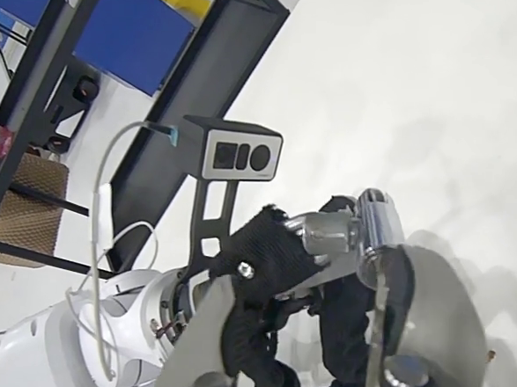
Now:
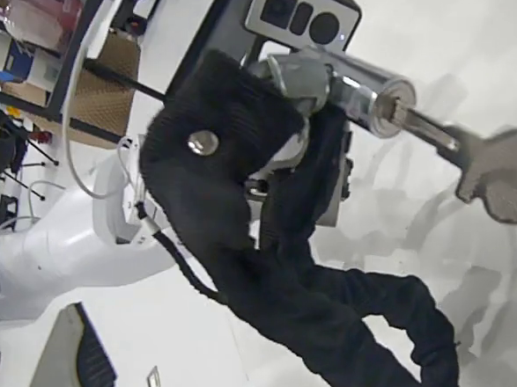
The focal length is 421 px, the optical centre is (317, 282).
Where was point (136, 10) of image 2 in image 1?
[59, 130]
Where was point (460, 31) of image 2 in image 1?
[379, 161]
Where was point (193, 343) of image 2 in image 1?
out of view
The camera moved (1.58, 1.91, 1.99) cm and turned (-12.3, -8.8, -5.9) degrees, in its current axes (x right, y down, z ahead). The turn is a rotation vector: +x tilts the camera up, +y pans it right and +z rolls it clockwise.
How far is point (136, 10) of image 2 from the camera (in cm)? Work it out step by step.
In image 1: (59, 130)
Lens distortion: too large to triangulate
Depth ≈ 296.8 cm
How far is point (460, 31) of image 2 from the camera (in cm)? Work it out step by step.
In image 1: (379, 161)
Lens distortion: too large to triangulate
Depth ≈ 33.1 cm
